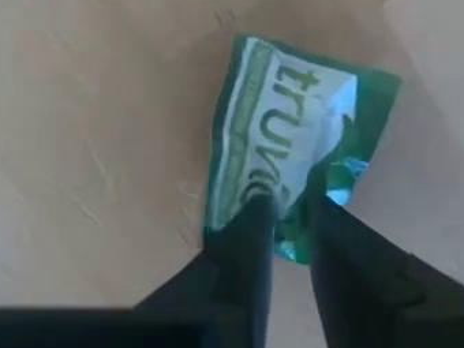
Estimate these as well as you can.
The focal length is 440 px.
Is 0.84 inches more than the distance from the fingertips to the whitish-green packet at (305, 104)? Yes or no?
no
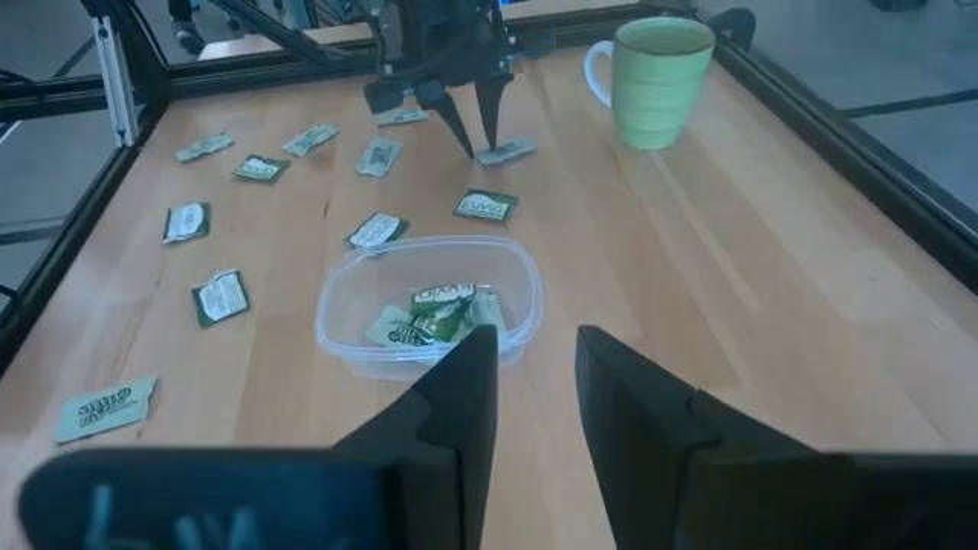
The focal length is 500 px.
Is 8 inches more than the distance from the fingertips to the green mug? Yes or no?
no
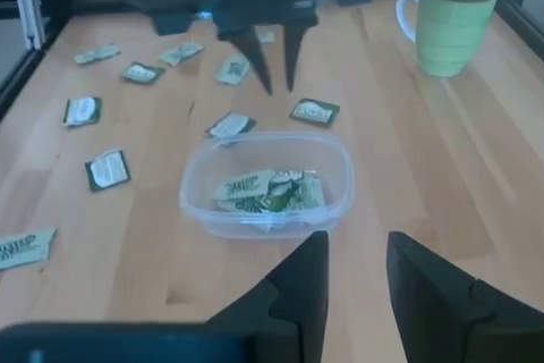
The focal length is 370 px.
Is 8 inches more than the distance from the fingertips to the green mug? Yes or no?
no
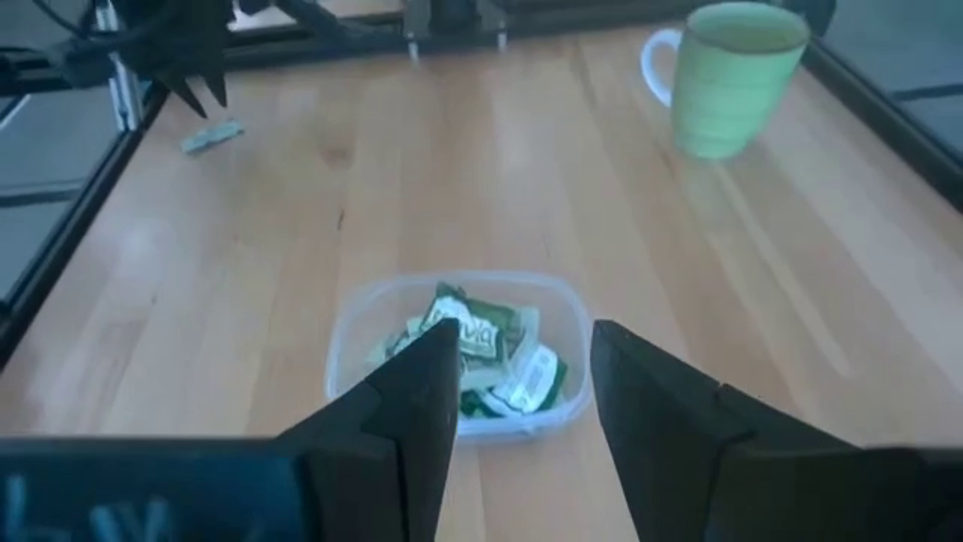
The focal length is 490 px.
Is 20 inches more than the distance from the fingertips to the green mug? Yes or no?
yes
